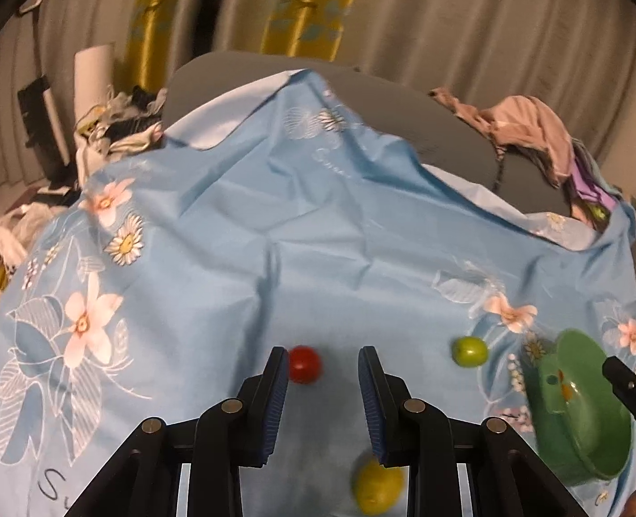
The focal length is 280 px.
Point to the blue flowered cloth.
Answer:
(222, 226)

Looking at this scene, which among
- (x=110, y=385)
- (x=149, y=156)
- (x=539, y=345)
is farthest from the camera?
(x=149, y=156)

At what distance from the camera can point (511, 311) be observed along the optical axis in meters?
0.311

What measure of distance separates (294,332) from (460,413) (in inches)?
7.16

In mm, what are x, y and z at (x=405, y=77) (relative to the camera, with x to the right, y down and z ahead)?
(297, -646, 785)

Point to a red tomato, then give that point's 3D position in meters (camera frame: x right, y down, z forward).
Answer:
(304,365), at (-0.011, 0.082, 0.201)

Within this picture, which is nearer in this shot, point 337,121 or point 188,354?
point 188,354

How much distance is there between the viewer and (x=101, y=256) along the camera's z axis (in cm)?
22.8

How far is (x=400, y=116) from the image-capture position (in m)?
0.485

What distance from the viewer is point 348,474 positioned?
0.158 m

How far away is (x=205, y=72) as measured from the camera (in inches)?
18.19

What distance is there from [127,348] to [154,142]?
499 millimetres

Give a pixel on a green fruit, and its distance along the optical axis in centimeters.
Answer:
(469, 351), 23.9 centimeters

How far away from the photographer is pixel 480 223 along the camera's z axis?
51.2 cm

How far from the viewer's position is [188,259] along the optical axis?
0.246m

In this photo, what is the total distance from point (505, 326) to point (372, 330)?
0.162 metres

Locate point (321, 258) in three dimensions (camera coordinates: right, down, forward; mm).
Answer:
(3, 0, 289)

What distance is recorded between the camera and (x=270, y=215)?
13.99 inches

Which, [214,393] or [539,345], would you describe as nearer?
[214,393]

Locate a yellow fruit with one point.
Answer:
[377, 482]

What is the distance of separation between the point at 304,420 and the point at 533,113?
0.780 metres
